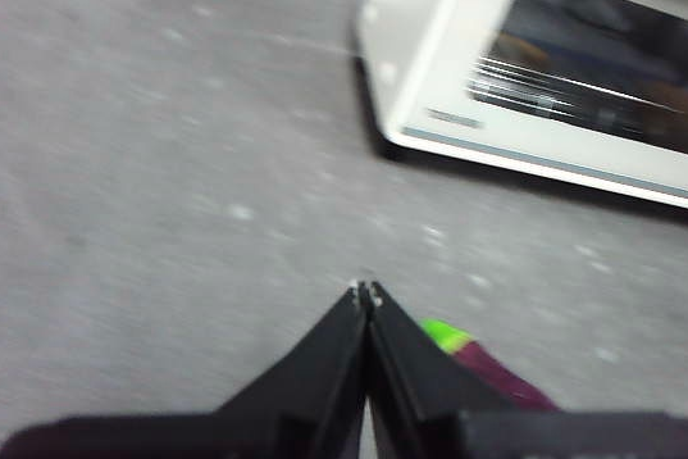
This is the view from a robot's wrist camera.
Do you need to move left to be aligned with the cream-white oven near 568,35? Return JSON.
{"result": false}
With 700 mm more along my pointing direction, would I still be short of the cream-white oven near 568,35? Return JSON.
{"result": false}
